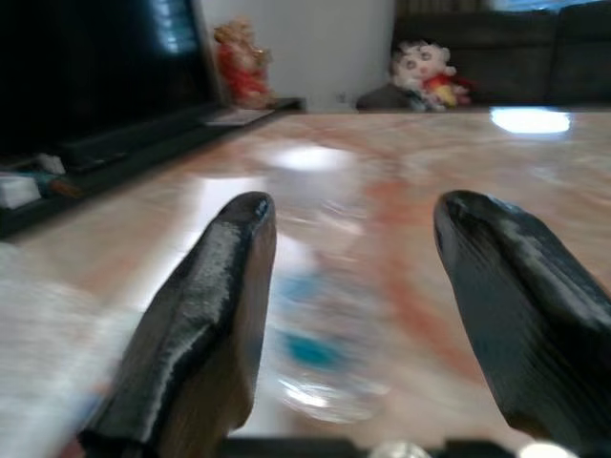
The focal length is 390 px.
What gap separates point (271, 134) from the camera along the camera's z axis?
0.821 meters

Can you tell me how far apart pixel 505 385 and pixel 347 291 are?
0.741 feet

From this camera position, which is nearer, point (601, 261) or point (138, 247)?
point (601, 261)

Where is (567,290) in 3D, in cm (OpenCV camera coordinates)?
(4.0, 1.0, 5.8)

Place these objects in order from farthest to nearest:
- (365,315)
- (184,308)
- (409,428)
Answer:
1. (365,315)
2. (409,428)
3. (184,308)

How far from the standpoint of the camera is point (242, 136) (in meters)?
0.819

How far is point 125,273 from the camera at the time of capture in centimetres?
36.8

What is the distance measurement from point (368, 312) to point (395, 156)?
0.355 m

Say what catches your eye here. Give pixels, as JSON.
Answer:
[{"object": "clear bottle", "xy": [329, 316]}]

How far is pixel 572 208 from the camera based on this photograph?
37.9 centimetres

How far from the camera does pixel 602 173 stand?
0.447 metres

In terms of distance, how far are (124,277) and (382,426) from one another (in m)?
0.271

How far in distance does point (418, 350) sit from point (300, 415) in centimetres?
8.1

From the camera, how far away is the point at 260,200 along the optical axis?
8.9 centimetres

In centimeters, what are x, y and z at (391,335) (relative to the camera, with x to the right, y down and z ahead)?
(5.8, 7.2, 24.7)

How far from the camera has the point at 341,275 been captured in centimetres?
31.7

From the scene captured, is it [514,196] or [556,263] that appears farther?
[514,196]

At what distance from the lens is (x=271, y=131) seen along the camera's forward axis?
84.3 cm
